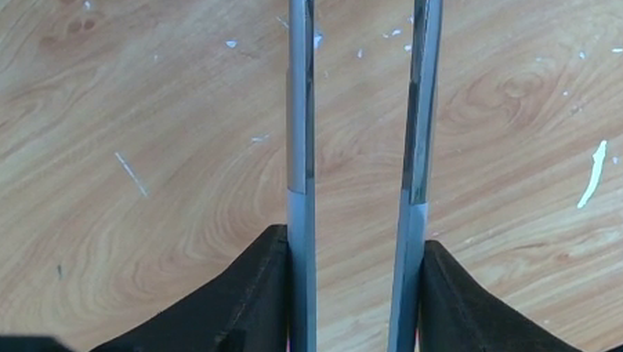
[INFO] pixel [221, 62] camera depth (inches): 8.9
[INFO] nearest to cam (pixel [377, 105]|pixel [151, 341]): pixel [151, 341]
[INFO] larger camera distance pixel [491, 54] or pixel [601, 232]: pixel [601, 232]
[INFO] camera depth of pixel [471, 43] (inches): 8.7
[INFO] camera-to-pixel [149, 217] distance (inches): 10.3
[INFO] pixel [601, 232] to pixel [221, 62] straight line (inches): 7.3
